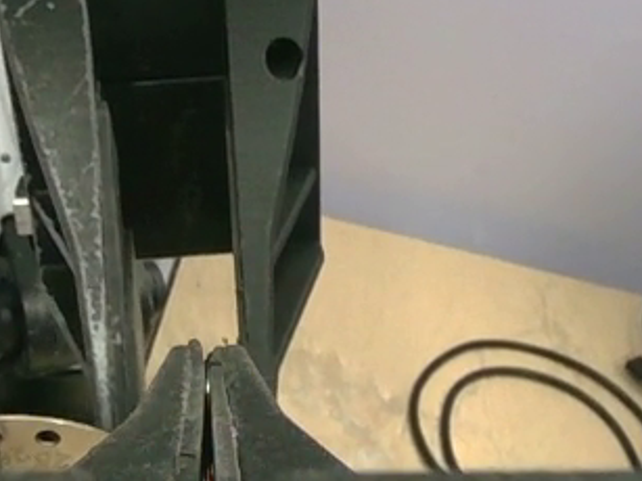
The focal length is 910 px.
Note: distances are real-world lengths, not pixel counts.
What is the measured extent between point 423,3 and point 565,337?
0.273 metres

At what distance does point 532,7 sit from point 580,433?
299mm

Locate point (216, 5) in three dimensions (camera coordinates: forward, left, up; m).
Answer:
(0.202, 0.024, 0.053)

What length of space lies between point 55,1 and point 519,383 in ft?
1.787

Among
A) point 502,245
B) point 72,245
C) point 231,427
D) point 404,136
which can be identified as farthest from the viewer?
point 502,245

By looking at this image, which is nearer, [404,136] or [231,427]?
[231,427]

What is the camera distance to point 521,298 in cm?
74.3

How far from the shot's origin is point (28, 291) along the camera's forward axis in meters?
0.423

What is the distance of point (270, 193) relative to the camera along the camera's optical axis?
18.2 cm

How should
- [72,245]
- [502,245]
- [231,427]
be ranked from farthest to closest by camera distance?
[502,245] > [72,245] > [231,427]

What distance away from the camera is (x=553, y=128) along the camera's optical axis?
720mm

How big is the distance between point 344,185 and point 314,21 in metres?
0.577

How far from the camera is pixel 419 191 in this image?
0.764 meters

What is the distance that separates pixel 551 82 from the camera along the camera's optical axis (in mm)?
697

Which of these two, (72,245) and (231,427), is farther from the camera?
(72,245)

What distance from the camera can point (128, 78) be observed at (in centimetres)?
20.9

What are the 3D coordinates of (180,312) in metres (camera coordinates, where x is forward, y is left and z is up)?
(0.638, 0.100, -0.050)

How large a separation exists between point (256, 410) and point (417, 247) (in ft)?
2.154

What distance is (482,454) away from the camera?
61.0 cm

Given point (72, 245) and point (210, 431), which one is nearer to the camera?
point (210, 431)

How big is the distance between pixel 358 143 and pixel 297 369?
20.7 cm

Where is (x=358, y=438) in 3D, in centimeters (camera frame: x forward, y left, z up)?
(59.7, -2.2, -12.5)

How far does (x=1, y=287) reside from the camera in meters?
0.444
